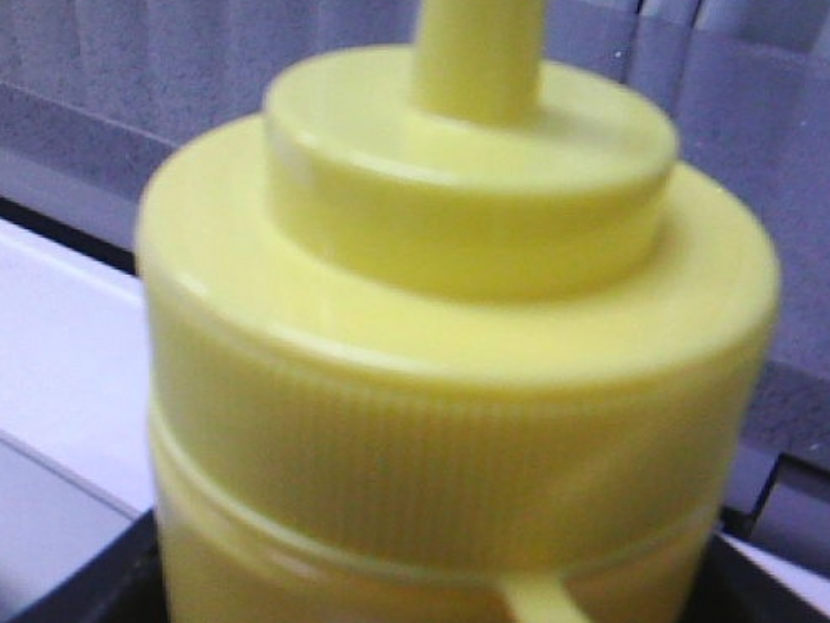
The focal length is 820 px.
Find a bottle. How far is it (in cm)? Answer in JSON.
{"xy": [462, 324], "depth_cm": 6.4}
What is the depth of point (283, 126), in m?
0.071
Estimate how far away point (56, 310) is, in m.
0.447
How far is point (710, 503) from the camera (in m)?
0.082
